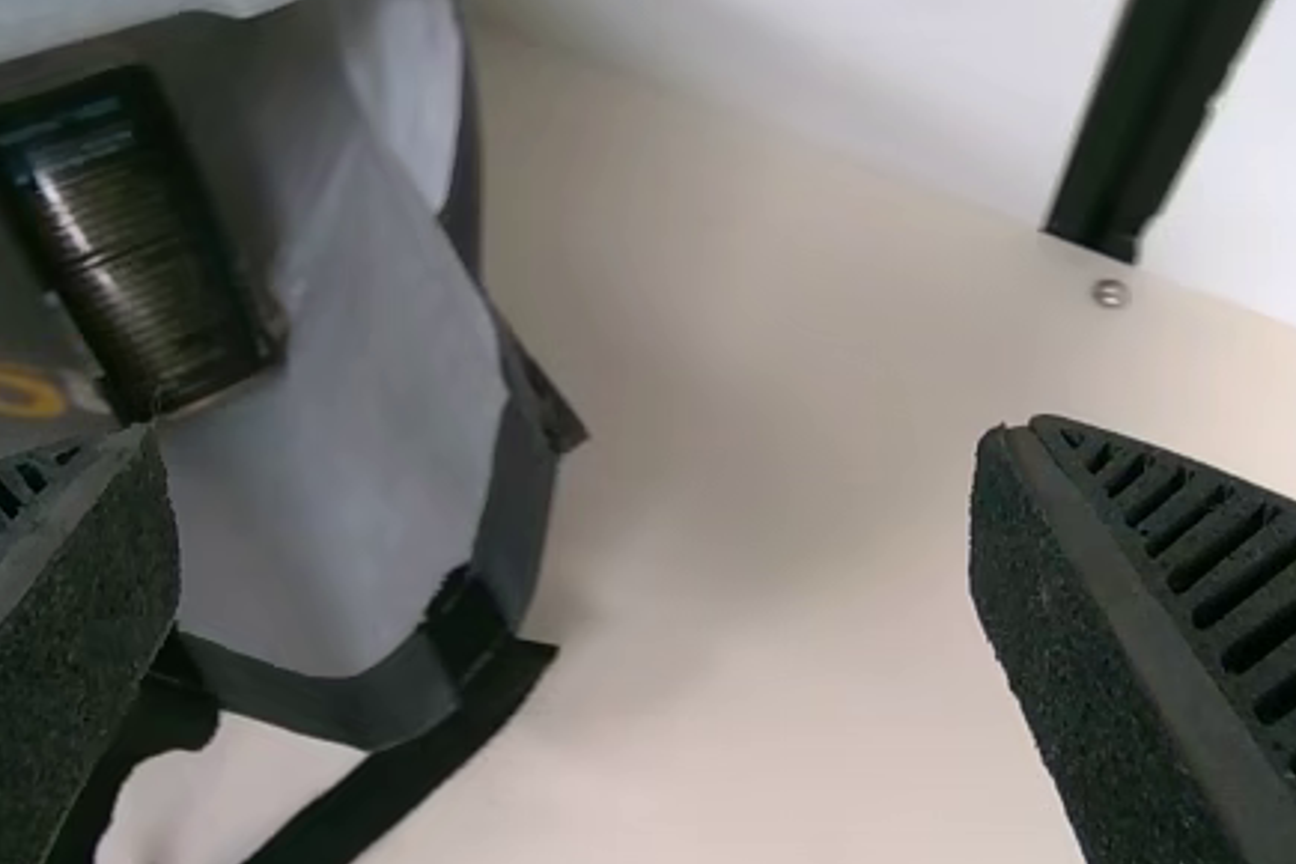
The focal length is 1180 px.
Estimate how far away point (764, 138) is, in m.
0.525
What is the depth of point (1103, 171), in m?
0.453
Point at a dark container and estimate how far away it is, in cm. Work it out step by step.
Pixel: (126, 251)
Edge pixels: (54, 91), (200, 407)
Size in pixels = sqrt((200 - 54)^2 + (407 - 91)^2) = 348 px
Real size ≈ 11.5 cm
Distance = focal length * real size / size in pixels = 1180 * 11.5 / 348 = 39.0 cm
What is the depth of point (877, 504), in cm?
42.5
